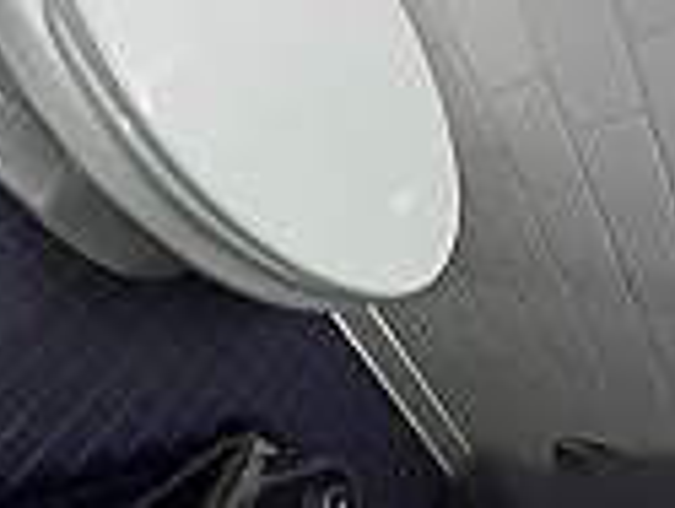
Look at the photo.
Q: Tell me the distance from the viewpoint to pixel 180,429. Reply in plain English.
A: Measured from the camera, pixel 180,429 is 0.79 m away.
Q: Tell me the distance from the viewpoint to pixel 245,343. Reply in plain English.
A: Measured from the camera, pixel 245,343 is 0.91 m away.
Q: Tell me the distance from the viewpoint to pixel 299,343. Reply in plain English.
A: Measured from the camera, pixel 299,343 is 1.01 m away.
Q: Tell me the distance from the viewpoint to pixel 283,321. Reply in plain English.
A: Measured from the camera, pixel 283,321 is 0.99 m away.
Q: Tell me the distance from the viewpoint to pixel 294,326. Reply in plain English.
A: Measured from the camera, pixel 294,326 is 1.01 m away.
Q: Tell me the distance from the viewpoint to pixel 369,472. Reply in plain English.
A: Measured from the camera, pixel 369,472 is 1.11 m away.
